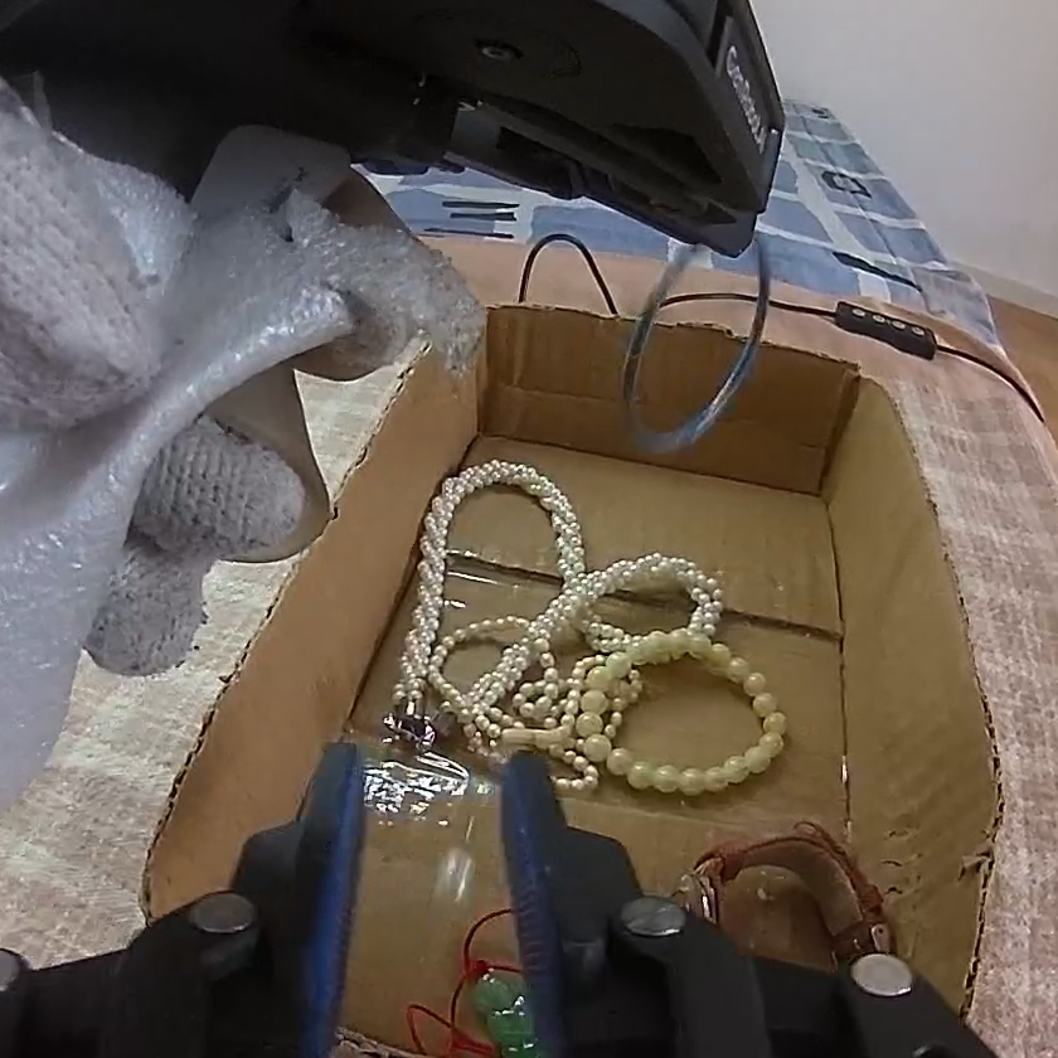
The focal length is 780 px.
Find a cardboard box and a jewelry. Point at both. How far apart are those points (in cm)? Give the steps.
Cardboard box: pixel (802, 503), depth ≈ 29.4 cm
Jewelry: pixel (523, 702), depth ≈ 23.2 cm
Gap across the image ≈ 14.4 cm
Depth gap = 29.4 − 23.2 = 6.2 cm
Total distance = √(gap across the image² + depth gap²) = √(14.4² + 6.2²) = 15.7 cm
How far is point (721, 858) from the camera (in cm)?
16.8
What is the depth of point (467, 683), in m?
0.242
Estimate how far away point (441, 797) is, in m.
0.211
